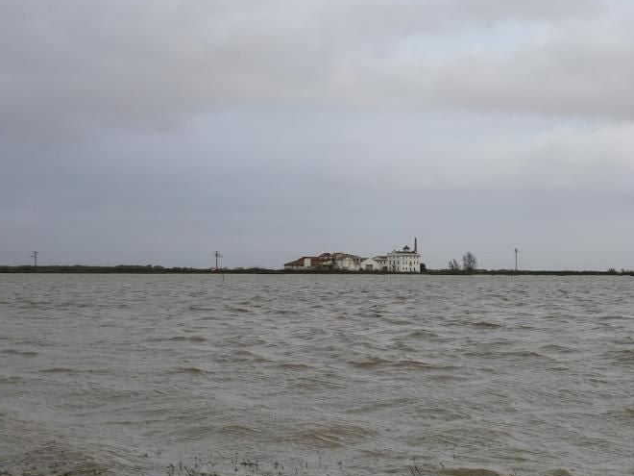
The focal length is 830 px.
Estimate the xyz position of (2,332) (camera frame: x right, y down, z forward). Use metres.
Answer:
(-8.69, 2.75, 24.72)

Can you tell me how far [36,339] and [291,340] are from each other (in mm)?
6358

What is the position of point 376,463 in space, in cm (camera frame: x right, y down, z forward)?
(61, 231, 835)

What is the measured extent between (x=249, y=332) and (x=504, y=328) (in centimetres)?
786

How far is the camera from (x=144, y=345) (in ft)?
67.8

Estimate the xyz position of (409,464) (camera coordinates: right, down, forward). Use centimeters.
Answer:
(94, 230, 821)

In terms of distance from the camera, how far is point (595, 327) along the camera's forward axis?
25469 millimetres

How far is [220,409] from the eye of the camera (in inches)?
450

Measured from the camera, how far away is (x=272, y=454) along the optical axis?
885 centimetres

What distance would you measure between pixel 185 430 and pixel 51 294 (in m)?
52.1

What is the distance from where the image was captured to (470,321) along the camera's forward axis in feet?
95.1

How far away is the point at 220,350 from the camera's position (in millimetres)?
19268

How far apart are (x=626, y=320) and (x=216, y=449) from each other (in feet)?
76.8

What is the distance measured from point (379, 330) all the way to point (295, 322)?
5659 mm

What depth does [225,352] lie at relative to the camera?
1880 cm

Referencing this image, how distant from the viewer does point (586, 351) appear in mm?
17844

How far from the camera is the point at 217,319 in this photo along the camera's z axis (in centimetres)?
3223
